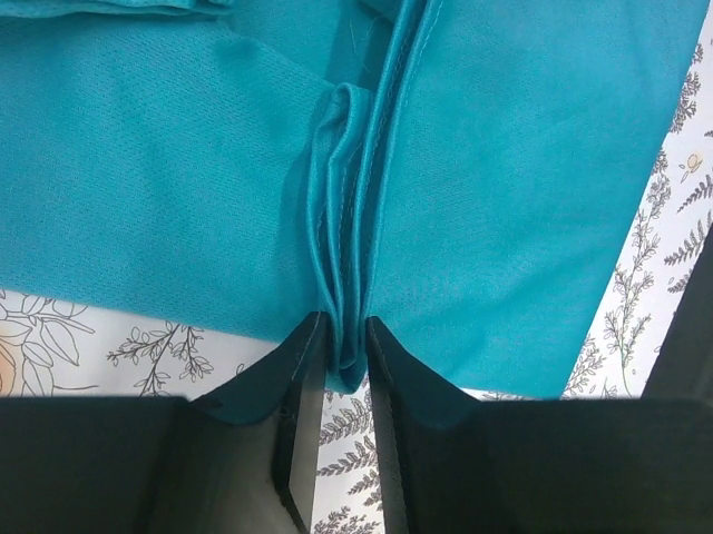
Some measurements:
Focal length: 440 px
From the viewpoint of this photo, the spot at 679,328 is 267 millimeters away.
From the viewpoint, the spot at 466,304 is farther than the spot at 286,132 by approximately 42 millimeters.
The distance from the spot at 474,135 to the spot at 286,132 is 77 millimeters.
